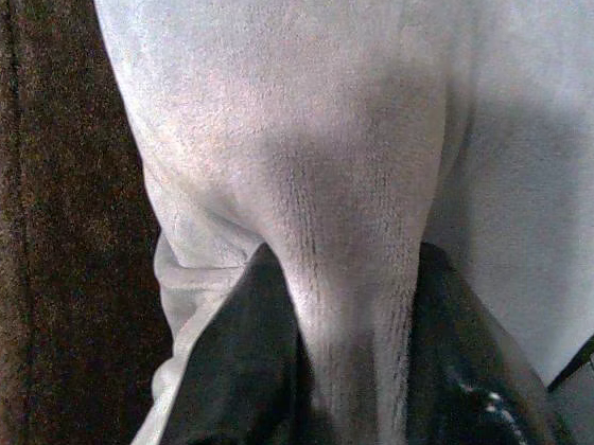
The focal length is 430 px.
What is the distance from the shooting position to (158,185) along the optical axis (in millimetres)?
115

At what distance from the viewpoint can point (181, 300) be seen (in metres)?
0.129

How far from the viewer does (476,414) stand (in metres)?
0.057

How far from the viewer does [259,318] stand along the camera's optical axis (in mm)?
64

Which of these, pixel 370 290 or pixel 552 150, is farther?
pixel 552 150

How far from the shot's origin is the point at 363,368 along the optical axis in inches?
2.69

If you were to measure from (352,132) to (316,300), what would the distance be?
28mm

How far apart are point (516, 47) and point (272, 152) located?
0.069 m

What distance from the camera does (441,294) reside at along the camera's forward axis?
65mm

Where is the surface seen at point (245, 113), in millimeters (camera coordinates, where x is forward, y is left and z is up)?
(74, 9, 19)

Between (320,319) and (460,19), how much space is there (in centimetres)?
7.1

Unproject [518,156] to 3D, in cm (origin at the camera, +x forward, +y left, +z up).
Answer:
(10.3, -5.4, 1.6)

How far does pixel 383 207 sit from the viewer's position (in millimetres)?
69

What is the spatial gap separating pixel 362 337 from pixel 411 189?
25 mm

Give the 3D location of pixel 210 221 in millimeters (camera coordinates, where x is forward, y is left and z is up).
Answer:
(102, 20, 0)

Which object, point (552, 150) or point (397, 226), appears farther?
point (552, 150)

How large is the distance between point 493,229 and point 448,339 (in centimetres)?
5.6

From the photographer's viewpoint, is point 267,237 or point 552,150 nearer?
point 267,237

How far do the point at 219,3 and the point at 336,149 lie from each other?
35mm

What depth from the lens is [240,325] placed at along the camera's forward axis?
0.063 m

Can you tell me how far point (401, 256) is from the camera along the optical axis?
69 mm
